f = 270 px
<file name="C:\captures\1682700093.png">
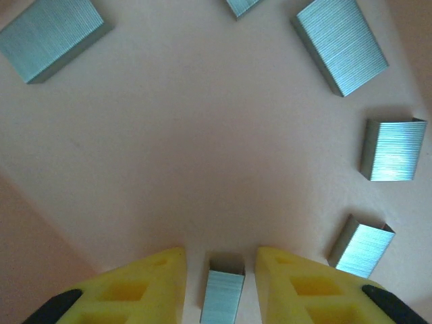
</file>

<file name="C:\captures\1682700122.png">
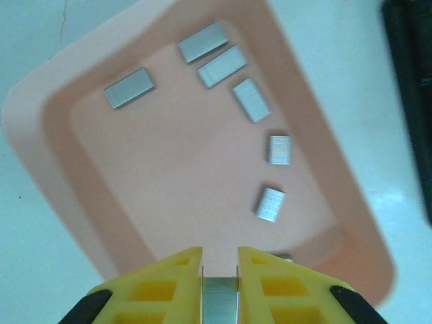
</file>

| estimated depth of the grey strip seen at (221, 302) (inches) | 4 |
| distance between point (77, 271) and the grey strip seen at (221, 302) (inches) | 5 |
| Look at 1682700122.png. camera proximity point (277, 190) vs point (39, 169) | point (39, 169) |
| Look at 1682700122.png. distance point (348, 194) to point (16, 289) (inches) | 9 |
